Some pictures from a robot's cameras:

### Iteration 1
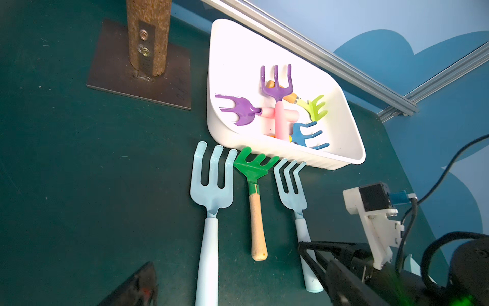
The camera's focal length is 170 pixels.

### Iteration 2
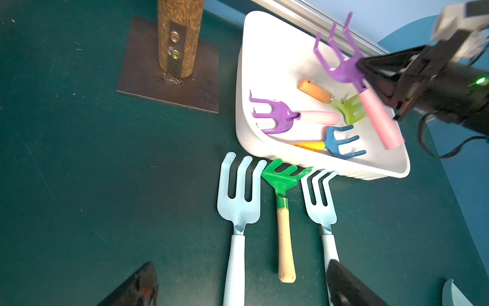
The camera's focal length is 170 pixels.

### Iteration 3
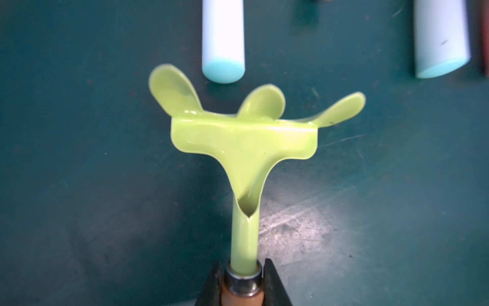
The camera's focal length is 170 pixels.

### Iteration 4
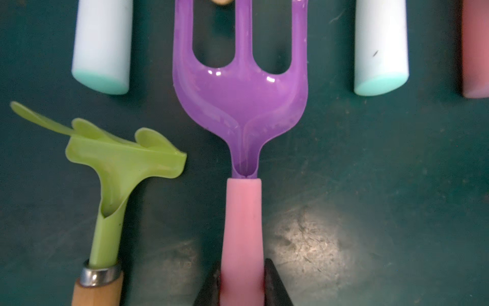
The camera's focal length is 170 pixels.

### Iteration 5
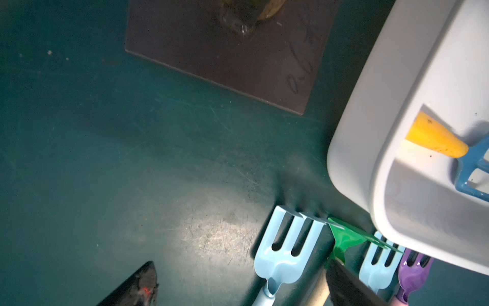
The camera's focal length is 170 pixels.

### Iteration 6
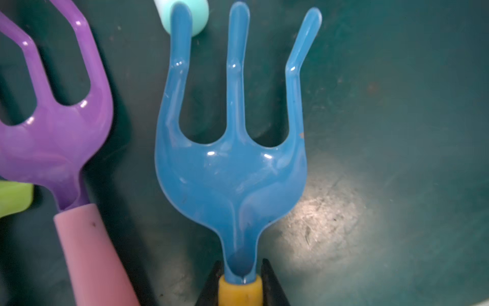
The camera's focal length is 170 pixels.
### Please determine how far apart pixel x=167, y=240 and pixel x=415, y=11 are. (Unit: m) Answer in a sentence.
The segment joining pixel x=167, y=240 and pixel x=415, y=11 has a length of 0.201 metres.

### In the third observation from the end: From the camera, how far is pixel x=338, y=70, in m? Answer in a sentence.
From where the picture was taken, pixel x=338, y=70 is about 0.114 metres away.

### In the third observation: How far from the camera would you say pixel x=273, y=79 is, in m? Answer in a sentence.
From where the picture was taken, pixel x=273, y=79 is about 0.119 metres away.

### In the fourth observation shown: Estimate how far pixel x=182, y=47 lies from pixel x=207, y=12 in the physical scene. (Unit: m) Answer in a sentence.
The segment joining pixel x=207, y=12 and pixel x=182, y=47 has a length of 0.047 metres.

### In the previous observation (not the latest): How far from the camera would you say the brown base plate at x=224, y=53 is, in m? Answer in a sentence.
The estimated depth of the brown base plate at x=224, y=53 from the camera is 0.130 metres.

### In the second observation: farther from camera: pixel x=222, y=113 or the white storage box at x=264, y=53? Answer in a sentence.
In terms of distance to the camera, between pixel x=222, y=113 and the white storage box at x=264, y=53 the larger belongs to the white storage box at x=264, y=53.

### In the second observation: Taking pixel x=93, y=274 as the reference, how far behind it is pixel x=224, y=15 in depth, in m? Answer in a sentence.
The difference in camera distance, pixel x=224, y=15 minus pixel x=93, y=274, is 0.196 metres.

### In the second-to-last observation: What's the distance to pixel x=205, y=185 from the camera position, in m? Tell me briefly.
Pixel x=205, y=185 sits 0.157 metres from the camera.

